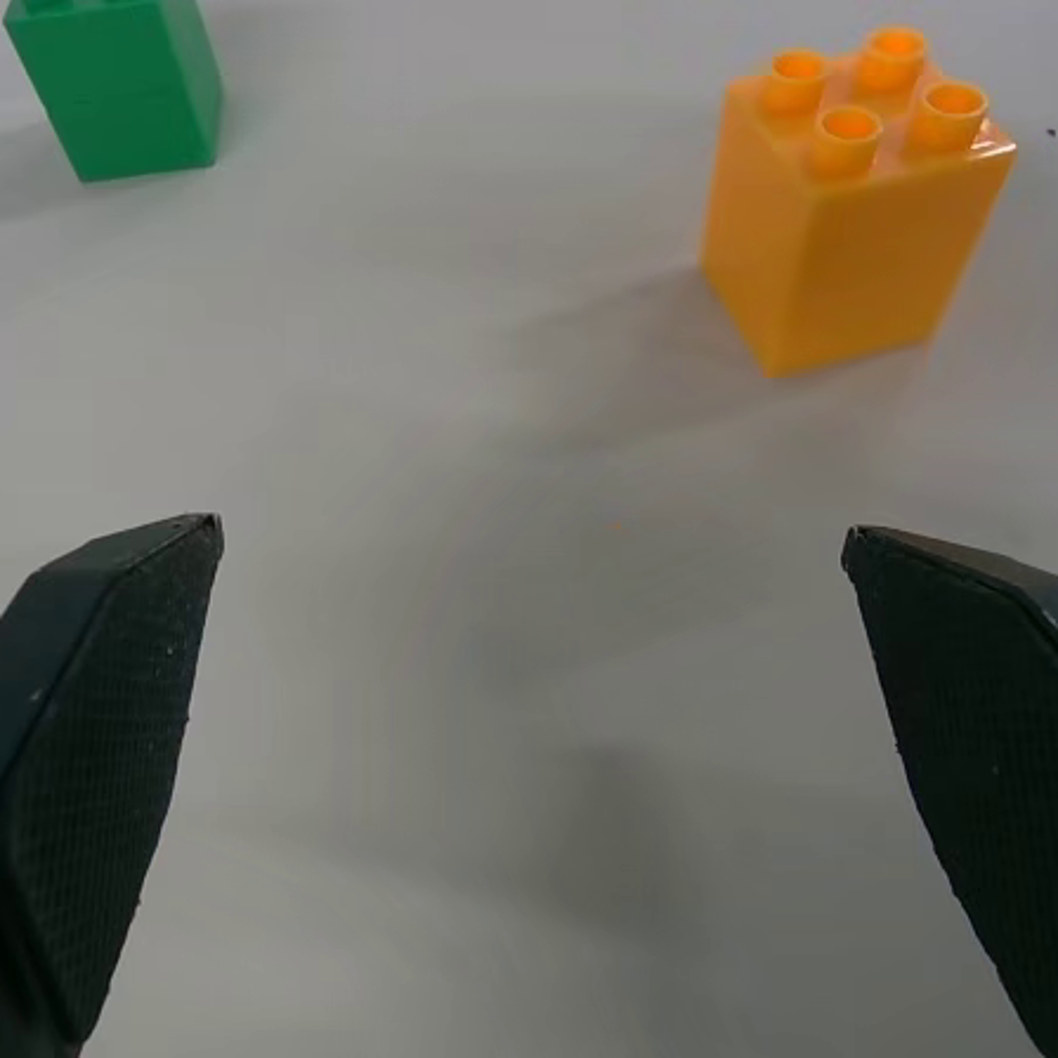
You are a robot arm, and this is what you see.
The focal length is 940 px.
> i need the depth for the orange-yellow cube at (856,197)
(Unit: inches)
I'd estimate 5.6 in.
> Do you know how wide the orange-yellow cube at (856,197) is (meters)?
Maybe 0.053 m.
